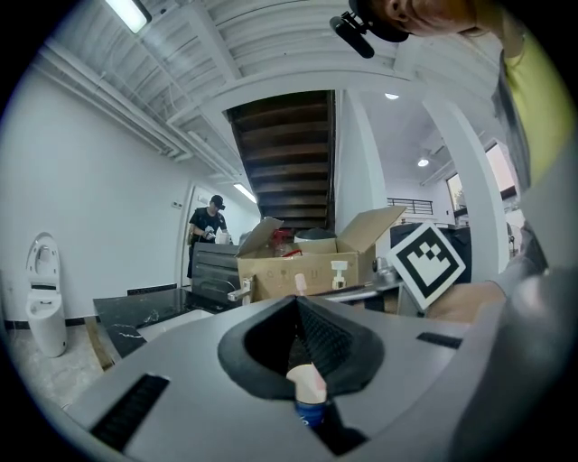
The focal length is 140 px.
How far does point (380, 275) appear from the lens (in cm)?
13.9

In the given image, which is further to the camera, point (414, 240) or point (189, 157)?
point (189, 157)

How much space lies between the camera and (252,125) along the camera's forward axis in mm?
1504

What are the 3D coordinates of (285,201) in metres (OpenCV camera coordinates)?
(-0.090, -0.486, 2.295)

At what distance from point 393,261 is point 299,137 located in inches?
74.09

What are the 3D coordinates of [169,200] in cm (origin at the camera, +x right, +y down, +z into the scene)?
(-204.9, -49.4, 182.2)

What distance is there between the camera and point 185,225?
2.15 metres

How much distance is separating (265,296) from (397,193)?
7.75 metres

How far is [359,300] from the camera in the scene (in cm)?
12.8

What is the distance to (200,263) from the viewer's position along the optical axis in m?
0.93

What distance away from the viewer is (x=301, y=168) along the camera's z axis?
1.83 meters

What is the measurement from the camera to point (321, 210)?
239.3cm

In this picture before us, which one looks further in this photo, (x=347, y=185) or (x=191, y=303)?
(x=347, y=185)

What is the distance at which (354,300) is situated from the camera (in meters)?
0.13

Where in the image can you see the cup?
(311, 386)

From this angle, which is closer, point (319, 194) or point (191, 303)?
point (191, 303)

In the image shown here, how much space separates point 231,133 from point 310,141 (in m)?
1.09

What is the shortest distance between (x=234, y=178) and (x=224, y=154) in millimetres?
578
